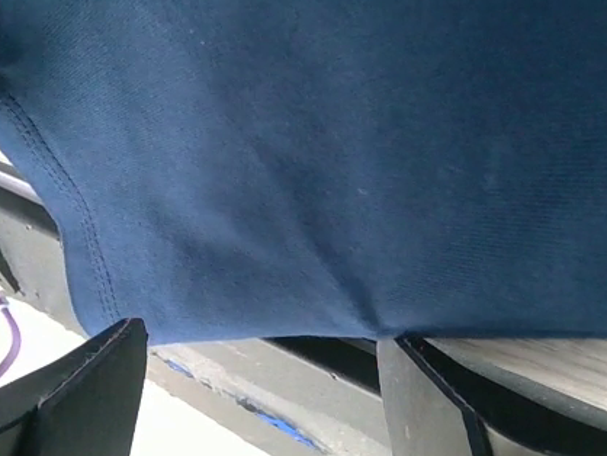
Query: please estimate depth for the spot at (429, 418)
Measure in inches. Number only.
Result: 4.1
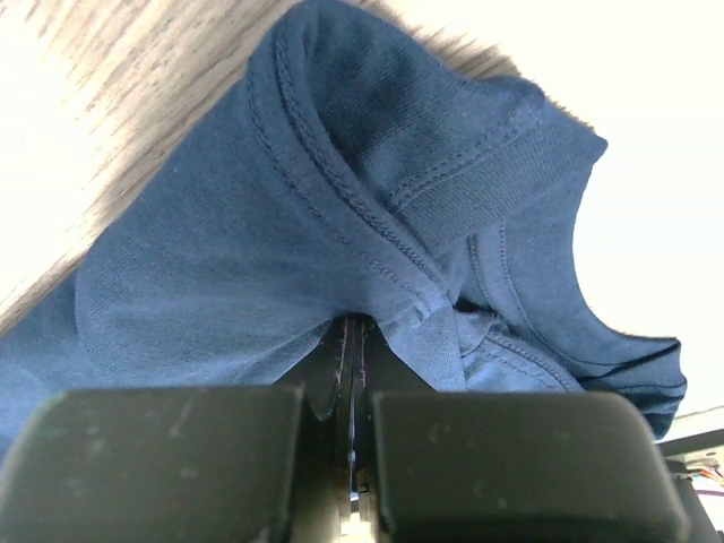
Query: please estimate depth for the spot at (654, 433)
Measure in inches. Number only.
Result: 8.6
